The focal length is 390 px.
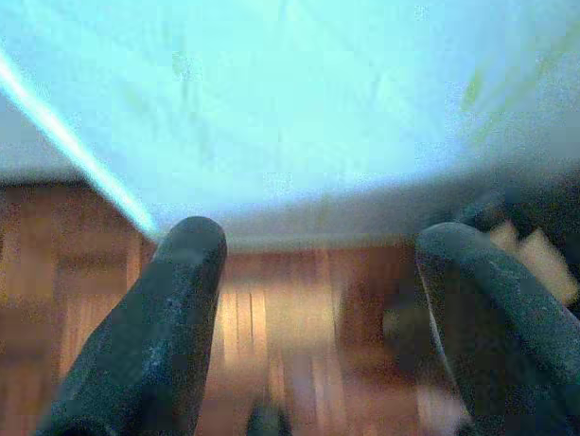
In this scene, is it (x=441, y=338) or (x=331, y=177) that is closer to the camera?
(x=441, y=338)

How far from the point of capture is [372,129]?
403 mm

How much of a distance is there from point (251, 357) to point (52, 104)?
1.628 feet

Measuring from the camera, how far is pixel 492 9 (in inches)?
10.22

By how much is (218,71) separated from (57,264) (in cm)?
60.1

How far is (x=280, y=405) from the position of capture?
2.093 ft

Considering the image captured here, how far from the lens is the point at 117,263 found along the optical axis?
0.711 metres

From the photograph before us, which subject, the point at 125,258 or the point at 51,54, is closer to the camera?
the point at 51,54

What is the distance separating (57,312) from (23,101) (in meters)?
0.491

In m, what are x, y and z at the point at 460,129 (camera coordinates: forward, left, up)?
(0.418, -0.186, 0.096)

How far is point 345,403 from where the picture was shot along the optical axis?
2.114ft

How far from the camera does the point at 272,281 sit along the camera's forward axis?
27.83 inches

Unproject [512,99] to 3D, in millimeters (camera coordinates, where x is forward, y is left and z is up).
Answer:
(368, -215, 115)

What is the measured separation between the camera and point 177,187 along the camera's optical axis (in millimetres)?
502

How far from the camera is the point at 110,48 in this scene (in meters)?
0.267

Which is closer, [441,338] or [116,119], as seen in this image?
[441,338]

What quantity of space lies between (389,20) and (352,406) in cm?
59.3
